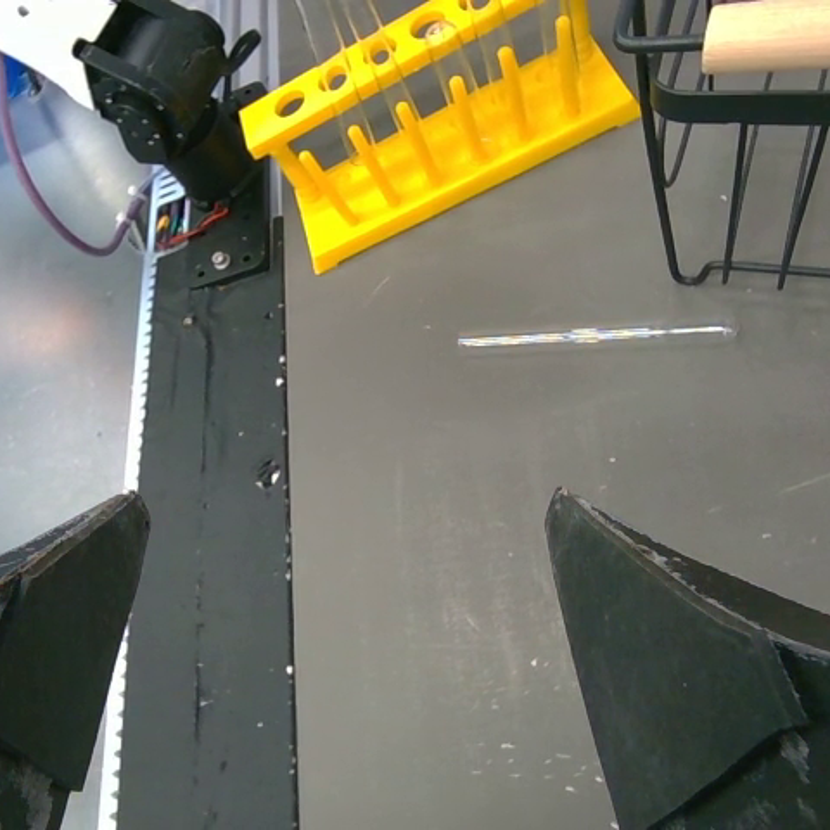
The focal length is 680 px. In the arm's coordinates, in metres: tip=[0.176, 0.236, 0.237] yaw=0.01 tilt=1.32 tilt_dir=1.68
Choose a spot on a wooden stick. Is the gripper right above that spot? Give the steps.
Wooden stick: pixel (761, 35)
Going straight down, the gripper lands at: (515, 634)
Offset right in the picture ≈ 0.115 m
Offset up in the picture ≈ 0.134 m
Picture right, in the arm's axes = (cos(yaw), sin(yaw)) = (cos(0.01), sin(0.01)) = (1.000, 0.010)
Picture up, in the arm's axes = (-sin(yaw), cos(yaw)) = (-0.010, 1.000)
Move = offset right · picture right + offset up · picture up = 0.115 · (1.000, 0.010) + 0.134 · (-0.010, 1.000) = (0.114, 0.135) m
Target = tip + move = (0.176, 0.236) + (0.114, 0.135) = (0.290, 0.371) m
Length of the move = √(0.114² + 0.135²) = 0.177 m
Lined up (within 0.02 m)? 0.177 ≥ 0.02, so no
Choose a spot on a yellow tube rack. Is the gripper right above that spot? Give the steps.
Yellow tube rack: pixel (549, 104)
Going straight down, the gripper lands at: (515, 634)
Offset right in the picture ≈ 0.057 m
Offset up in the picture ≈ 0.326 m
Picture right, in the arm's axes = (cos(yaw), sin(yaw)) = (cos(0.01), sin(0.01)) = (1.000, 0.010)
Picture up, in the arm's axes = (-sin(yaw), cos(yaw)) = (-0.010, 1.000)
Move = offset right · picture right + offset up · picture up = 0.057 · (1.000, 0.010) + 0.326 · (-0.010, 1.000) = (0.054, 0.327) m
Target = tip + move = (0.176, 0.236) + (0.054, 0.327) = (0.230, 0.563) m
Length of the move = √(0.054² + 0.327²) = 0.331 m
Lined up (within 0.02 m)? 0.331 ≥ 0.02, so no
